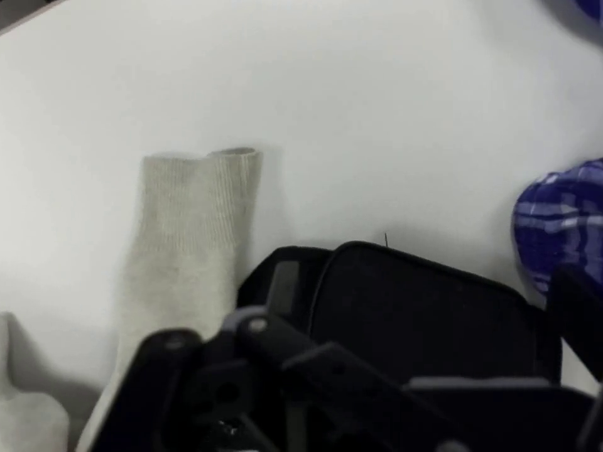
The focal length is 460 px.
Roughly how far is the grey sleeve at (x=181, y=263) from the bag at (x=420, y=307) in the actual scene, in cm?
Answer: 15.3 cm
If you measured straight from the spot at pixel (x=145, y=77) to the spot at pixel (x=252, y=387) with a ruler, what would you get, in cm?
Answer: 23.1 cm
Checking: how far is the bag at (x=420, y=307) from my camera right now, in cm?
Answer: 27.5 cm
Estimate the real-world distance between the spot at pixel (x=218, y=163) and the spot at pixel (x=203, y=299). (Unit: cm)
Answer: 8.7 cm
For this image, determine the depth of the grey sleeve at (x=181, y=263). (Unit: cm)
Answer: 30.1 cm
Give the depth of the spot at pixel (x=384, y=182) relative to the camera. (Unit: cm)
Answer: 31.0 cm
